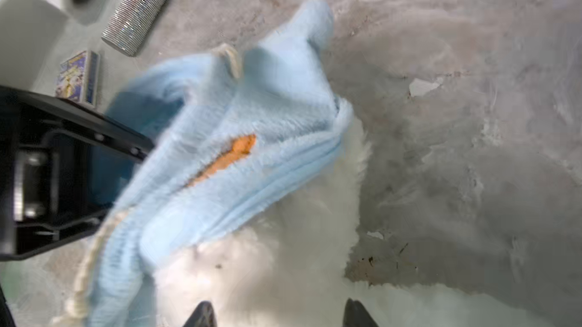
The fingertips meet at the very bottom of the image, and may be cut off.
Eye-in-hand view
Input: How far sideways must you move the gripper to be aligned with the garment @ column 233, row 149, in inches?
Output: Left 0.6 inches
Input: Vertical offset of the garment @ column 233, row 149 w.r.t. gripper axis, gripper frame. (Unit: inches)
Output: Up 1.4 inches
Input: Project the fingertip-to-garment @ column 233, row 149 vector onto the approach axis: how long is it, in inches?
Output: ~1.8 inches
